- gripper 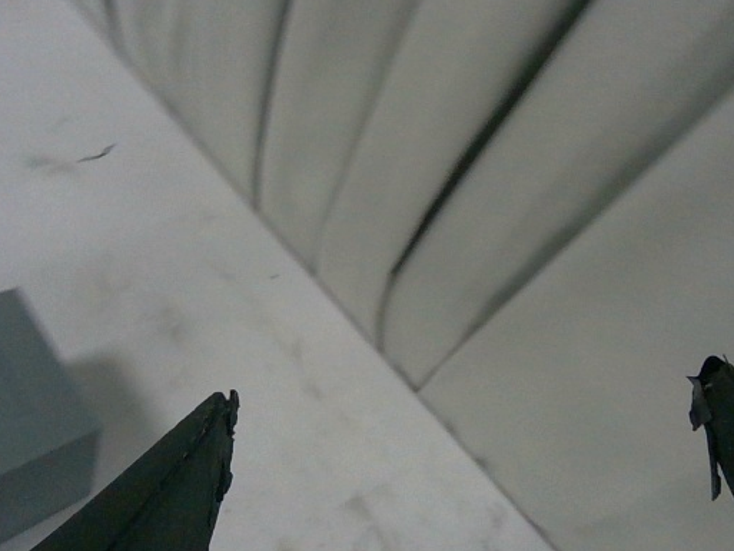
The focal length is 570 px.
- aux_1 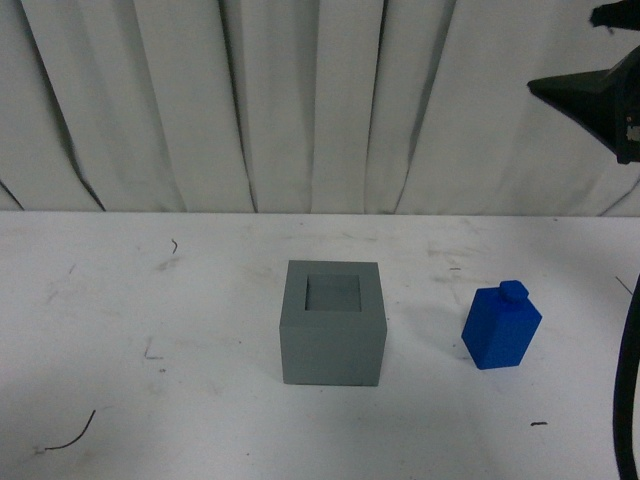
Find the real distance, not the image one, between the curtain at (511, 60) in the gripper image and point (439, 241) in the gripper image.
approximately 114 millimetres

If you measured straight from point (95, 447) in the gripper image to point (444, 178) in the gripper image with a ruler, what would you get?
approximately 225 millimetres

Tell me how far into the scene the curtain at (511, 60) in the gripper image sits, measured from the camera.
approximately 263 millimetres

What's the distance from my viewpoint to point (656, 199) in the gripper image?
approximately 233 millimetres

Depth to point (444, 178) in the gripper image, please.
approximately 318 millimetres

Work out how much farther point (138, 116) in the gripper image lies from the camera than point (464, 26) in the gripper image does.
approximately 280 millimetres

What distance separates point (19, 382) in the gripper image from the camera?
approximately 263 millimetres

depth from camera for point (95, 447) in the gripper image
approximately 279 millimetres

